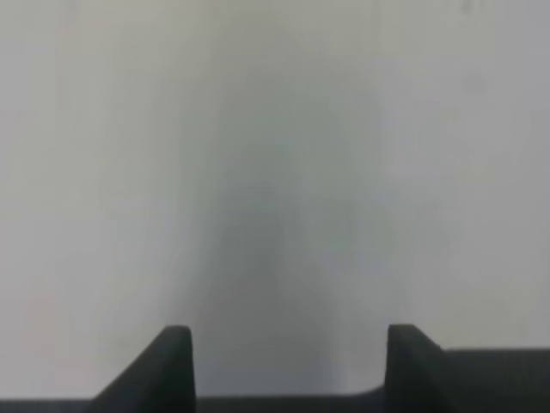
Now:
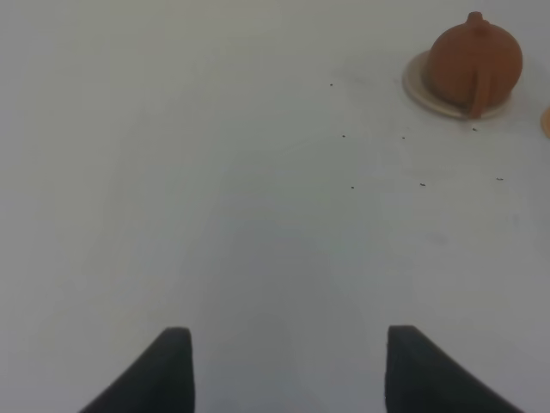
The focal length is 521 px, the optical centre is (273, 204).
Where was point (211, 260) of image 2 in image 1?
[193, 123]
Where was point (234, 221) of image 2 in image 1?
[217, 72]
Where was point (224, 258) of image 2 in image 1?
[208, 121]
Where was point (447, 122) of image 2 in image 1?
out of view
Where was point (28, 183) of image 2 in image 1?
out of view
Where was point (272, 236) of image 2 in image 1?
[265, 92]
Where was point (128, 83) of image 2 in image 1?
out of view
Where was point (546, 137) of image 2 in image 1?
out of view
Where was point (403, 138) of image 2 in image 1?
out of view
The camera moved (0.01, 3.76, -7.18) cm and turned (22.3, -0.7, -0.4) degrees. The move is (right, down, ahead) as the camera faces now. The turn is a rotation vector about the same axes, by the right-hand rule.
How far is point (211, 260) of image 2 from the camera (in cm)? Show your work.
Same point in image 1: (193, 123)
Lens distortion: small
With the camera's turn undone = (193, 123) rotated by (-22.3, 0.7, 0.4) degrees = (198, 328)
Shift in y = 328 − 260 = 68 px
Pixels from centre = 328 − 204 = 124 px
Depth = (focal length × move down − pixels from centre × move ahead) ÷ shift = (521 × 3.76 − 124 × (-7.18)) ÷ 68 = (1958.96 − (-890.32)) ÷ 68 = 2849.28 ÷ 68 = 41.9 cm
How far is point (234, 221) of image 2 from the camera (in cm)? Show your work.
Same point in image 1: (217, 72)
Lens distortion: small
With the camera's turn undone = (217, 72) rotated by (-22.3, 0.7, 0.4) degrees = (225, 278)
Shift in y = 278 − 221 = 57 px
Pixels from centre = 278 − 204 = 74 px
Depth = (focal length × move down − pixels from centre × move ahead) ÷ shift = (521 × 3.76 − 74 × (-7.18)) ÷ 57 = (1958.96 − (-531.32)) ÷ 57 = 2490.28 ÷ 57 = 43.7 cm
